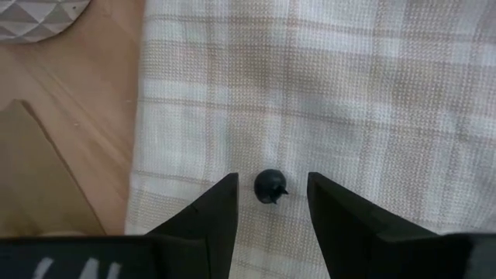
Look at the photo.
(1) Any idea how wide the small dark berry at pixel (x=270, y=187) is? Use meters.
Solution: 0.014 m.
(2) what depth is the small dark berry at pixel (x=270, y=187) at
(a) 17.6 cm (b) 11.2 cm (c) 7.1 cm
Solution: b
